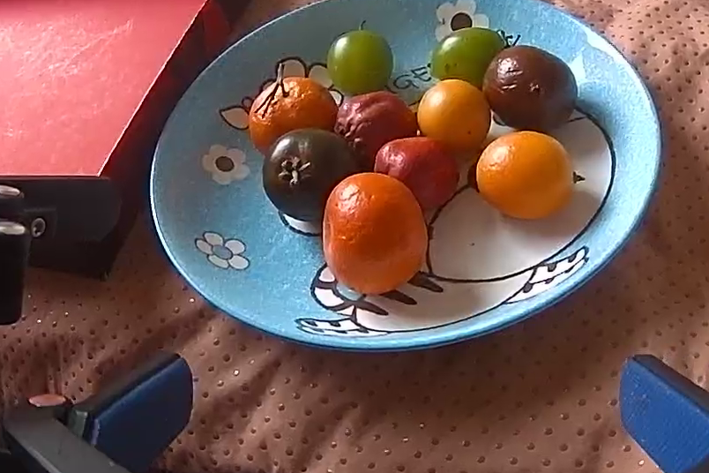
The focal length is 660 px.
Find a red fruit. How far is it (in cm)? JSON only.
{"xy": [420, 165], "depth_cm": 23.9}
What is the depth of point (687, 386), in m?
0.108
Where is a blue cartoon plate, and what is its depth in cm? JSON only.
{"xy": [494, 268], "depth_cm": 23.4}
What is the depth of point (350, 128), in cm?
25.7
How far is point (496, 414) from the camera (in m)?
0.196
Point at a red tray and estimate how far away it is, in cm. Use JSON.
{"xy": [72, 45], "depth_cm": 35.8}
